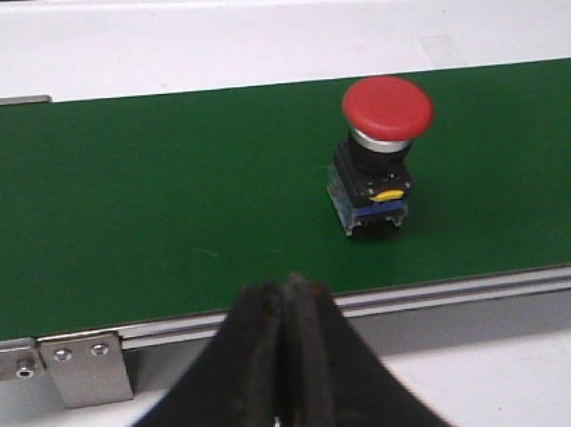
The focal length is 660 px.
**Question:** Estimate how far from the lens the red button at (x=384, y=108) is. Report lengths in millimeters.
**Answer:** 275

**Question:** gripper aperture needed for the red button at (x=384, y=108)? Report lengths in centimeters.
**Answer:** 3.7

